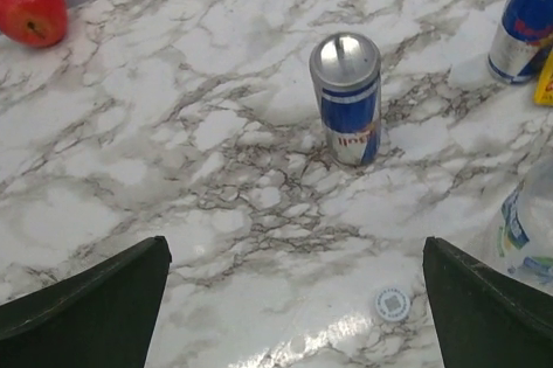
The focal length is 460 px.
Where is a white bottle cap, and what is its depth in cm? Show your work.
Pixel: (392, 301)
Endpoints: (374, 304), (409, 304)
Apparent span = 409 - 374 = 35 px
Real span ~ 3.0 cm
Distance = focal length * real span / apparent span = 460 * 3.0 / 35 = 39.4 cm
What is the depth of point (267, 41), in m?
0.515
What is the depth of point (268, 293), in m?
0.409
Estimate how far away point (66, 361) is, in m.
0.090
